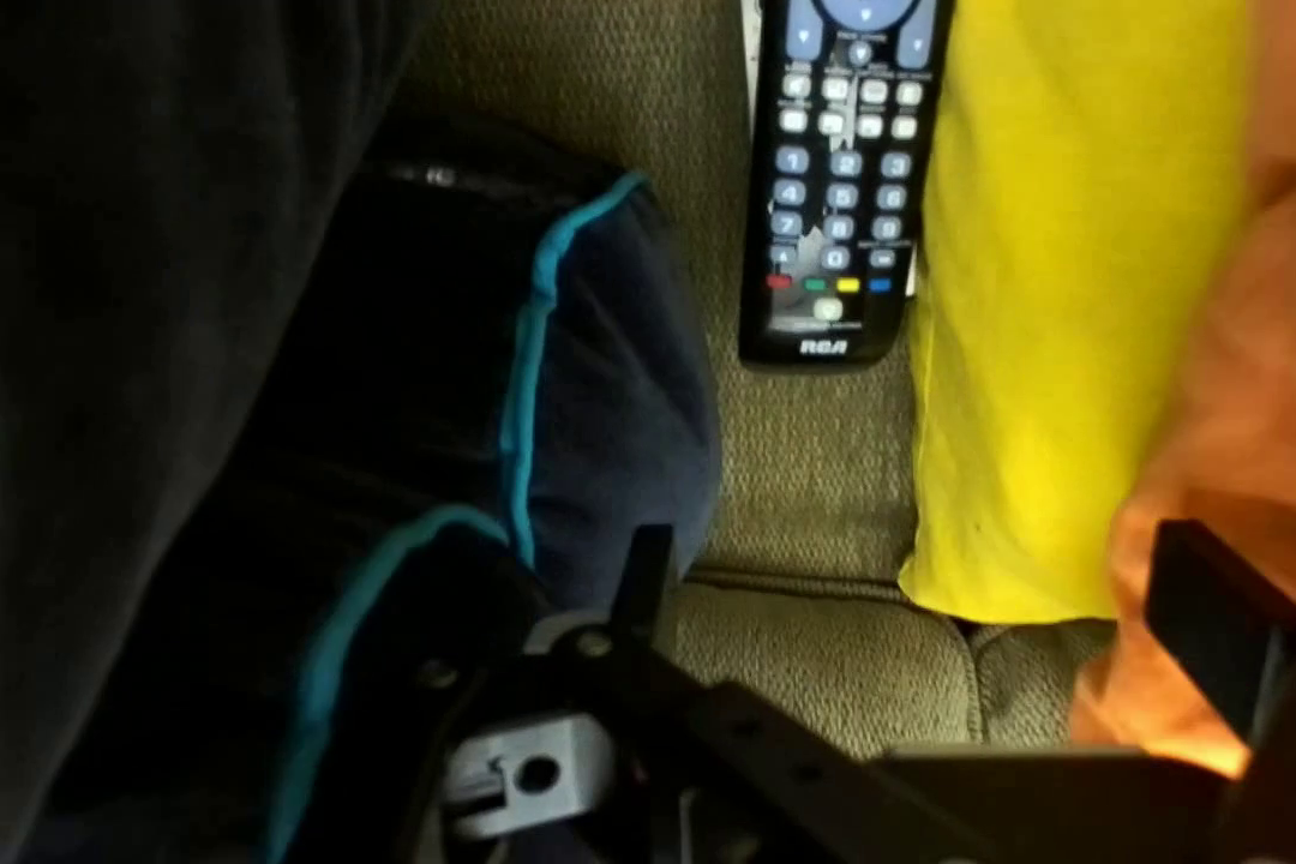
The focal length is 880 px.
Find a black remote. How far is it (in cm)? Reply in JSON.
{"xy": [850, 67], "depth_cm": 22.3}
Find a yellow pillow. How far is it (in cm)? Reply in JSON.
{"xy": [1085, 172], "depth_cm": 19.7}
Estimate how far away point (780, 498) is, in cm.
32.3
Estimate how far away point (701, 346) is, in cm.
24.0
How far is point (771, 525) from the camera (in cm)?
32.9
